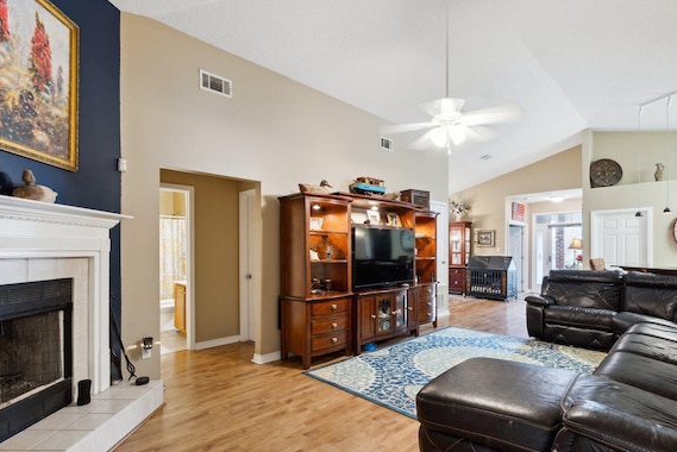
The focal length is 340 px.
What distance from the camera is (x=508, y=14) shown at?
134 inches

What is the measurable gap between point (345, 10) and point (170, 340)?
454 centimetres

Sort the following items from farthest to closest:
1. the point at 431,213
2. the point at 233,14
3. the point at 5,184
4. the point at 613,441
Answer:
the point at 431,213, the point at 233,14, the point at 5,184, the point at 613,441

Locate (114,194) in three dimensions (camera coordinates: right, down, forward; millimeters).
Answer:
(-1850, -257, 2811)

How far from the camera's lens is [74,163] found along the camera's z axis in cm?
247

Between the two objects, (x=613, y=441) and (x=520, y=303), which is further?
(x=520, y=303)

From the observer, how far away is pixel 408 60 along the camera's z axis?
3928 mm

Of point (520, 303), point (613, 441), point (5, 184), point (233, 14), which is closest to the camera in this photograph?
point (613, 441)

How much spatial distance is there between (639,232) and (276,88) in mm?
7408

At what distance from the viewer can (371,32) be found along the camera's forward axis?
3.38 meters

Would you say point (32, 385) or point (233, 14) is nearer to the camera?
point (32, 385)

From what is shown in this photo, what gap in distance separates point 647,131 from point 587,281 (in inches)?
176

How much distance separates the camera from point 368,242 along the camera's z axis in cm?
430

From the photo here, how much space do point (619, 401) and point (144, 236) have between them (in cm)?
349

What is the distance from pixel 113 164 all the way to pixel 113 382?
1.73 meters

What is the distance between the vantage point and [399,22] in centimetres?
328

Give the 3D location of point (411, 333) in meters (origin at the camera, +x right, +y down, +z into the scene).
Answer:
(1.08, 1.60, 4.97)

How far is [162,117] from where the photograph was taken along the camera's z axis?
312cm

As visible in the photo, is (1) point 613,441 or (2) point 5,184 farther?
(2) point 5,184

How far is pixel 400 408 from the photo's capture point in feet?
8.76

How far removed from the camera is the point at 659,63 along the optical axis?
423cm

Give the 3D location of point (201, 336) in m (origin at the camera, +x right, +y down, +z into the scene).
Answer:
(-1.75, 1.41, 4.29)

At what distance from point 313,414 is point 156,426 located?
3.72ft
